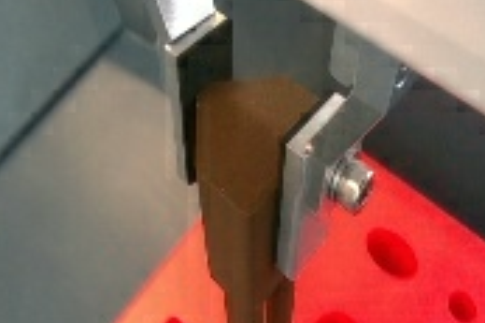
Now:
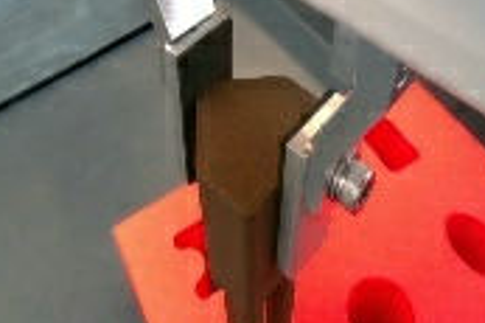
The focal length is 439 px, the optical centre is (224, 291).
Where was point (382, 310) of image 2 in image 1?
out of view
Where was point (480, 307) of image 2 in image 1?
[408, 306]
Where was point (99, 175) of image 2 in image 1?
[38, 292]
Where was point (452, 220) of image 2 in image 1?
[369, 236]
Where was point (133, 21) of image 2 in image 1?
[24, 115]
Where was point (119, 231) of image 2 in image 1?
out of view
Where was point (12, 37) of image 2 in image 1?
out of view
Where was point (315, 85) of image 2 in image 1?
hidden
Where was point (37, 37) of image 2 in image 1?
out of view
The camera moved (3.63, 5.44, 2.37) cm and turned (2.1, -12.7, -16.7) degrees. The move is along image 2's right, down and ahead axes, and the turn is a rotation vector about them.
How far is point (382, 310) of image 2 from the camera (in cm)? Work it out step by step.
Same point in image 1: out of view, so can't triangulate
Estimated depth: about 25.7 cm
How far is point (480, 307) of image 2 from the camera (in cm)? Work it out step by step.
Same point in image 1: (408, 306)
Lens distortion: small
With the camera's turn undone = (408, 306) rotated by (-2.1, 12.7, 16.7) degrees = (519, 400)
Disparity in y = 400 - 307 = 93 px
Pixels from centre = 400 - 291 = 109 px
Depth = (focal length * move down - pixels from centre * move ahead) / disparity = (439 * 5.44 - 109 * 2.37) / 93 = (2388.16 - 258.33) / 93 = 2129.83 / 93 = 22.9 cm
